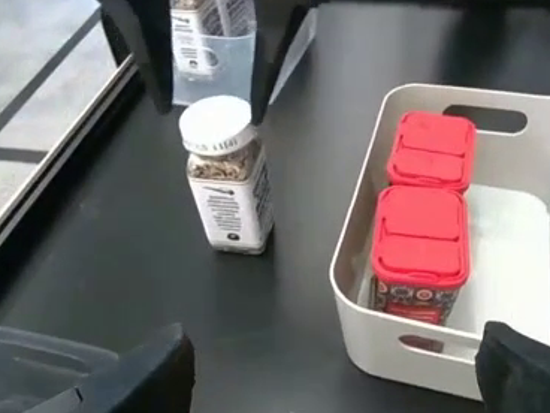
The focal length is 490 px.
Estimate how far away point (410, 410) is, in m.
0.283
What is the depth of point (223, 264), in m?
0.363
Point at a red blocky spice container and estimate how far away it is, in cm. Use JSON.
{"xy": [420, 243], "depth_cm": 24.8}
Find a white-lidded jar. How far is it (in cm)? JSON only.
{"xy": [227, 171], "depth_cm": 30.1}
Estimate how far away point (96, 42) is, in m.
2.279
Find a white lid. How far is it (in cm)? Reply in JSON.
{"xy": [217, 130], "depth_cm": 28.3}
